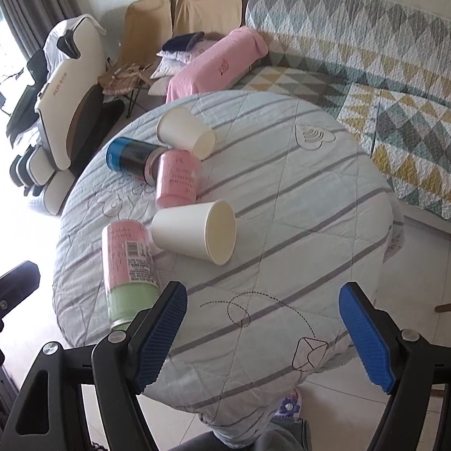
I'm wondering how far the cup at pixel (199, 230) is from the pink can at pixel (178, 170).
10.7 centimetres
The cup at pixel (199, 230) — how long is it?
10.0 centimetres
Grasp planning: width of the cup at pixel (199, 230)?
5.8 centimetres
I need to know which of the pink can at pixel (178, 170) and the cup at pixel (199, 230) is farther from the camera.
the pink can
